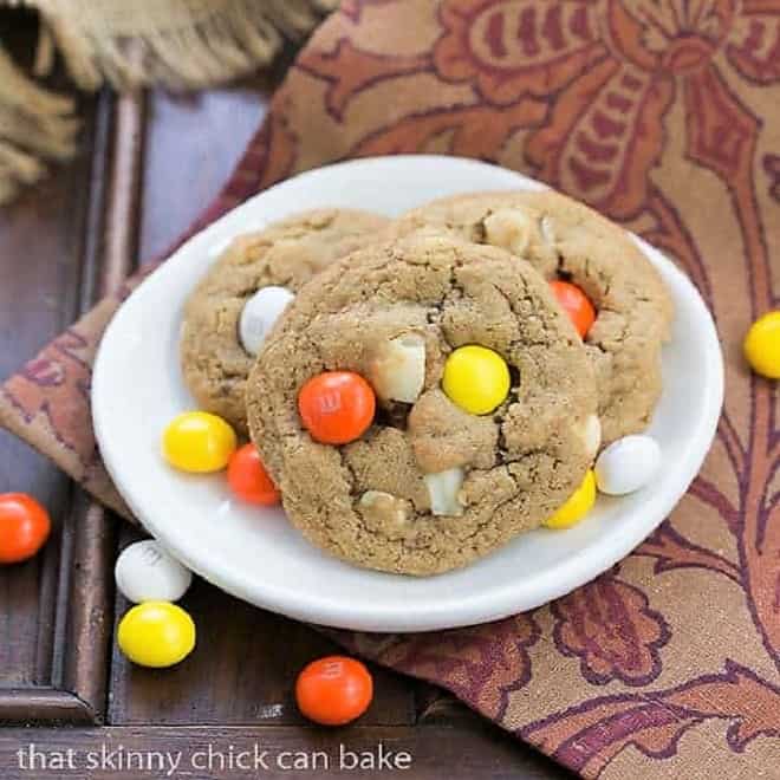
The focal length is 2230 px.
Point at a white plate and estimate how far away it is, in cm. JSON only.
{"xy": [267, 534], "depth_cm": 44.6}
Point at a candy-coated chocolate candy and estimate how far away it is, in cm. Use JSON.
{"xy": [333, 690], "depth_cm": 42.7}
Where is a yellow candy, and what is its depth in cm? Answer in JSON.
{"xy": [156, 634], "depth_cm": 43.4}
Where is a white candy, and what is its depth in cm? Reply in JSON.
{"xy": [150, 573], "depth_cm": 44.4}
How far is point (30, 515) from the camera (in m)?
0.455
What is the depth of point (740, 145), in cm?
51.2
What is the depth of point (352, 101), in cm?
52.2
